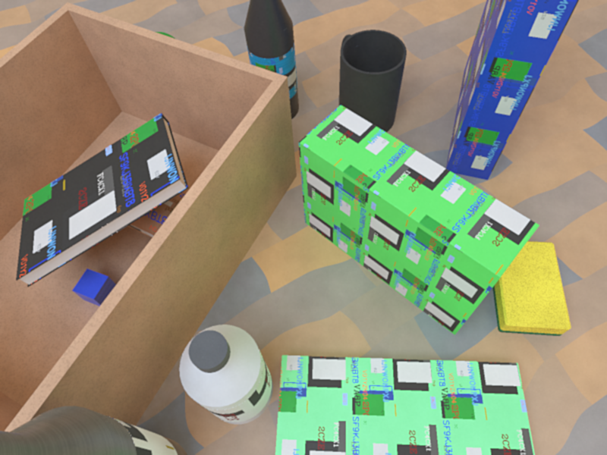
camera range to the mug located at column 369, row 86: 56.9 cm
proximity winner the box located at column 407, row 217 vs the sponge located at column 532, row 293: the box
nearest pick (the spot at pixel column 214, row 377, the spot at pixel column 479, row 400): the spot at pixel column 214, row 377
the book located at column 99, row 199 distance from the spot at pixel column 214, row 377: 24.0 cm
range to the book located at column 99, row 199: 48.9 cm
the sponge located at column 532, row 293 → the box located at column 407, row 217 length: 19.6 cm
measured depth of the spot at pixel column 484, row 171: 59.4 cm
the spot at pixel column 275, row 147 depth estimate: 52.1 cm
